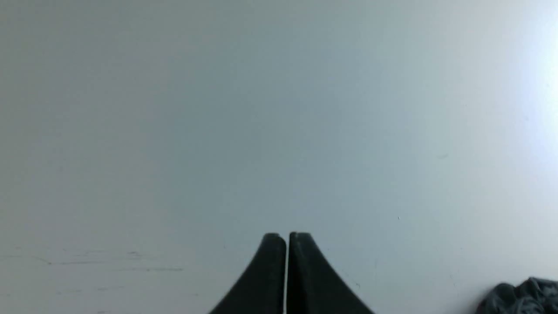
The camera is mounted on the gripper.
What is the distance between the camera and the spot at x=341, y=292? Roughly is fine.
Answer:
The depth of the spot at x=341, y=292 is 0.08 metres.
